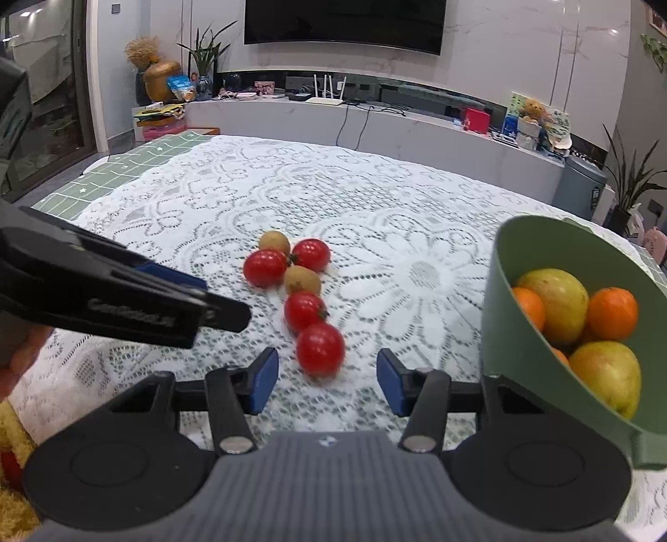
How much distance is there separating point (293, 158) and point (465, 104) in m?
1.583

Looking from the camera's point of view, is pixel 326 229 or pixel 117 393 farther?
pixel 326 229

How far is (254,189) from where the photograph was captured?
0.385 meters

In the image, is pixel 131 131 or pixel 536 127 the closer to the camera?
pixel 536 127

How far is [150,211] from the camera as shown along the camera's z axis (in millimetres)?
335

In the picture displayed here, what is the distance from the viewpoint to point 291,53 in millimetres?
1610

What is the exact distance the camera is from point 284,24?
1.422 metres

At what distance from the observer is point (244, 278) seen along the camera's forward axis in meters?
0.253

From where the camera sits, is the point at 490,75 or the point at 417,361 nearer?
the point at 417,361

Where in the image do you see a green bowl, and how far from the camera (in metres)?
(496, 300), 0.149 metres

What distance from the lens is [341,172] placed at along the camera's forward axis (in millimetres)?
447

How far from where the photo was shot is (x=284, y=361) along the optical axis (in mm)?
194

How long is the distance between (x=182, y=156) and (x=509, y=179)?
1.589 m

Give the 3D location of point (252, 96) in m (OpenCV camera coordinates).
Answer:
(-0.489, -1.184, 1.726)

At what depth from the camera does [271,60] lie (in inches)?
66.04

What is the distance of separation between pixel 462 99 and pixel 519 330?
1.889 metres

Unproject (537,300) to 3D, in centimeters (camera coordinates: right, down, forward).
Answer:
(13.8, 1.3, 17.2)

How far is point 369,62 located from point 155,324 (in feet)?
6.413
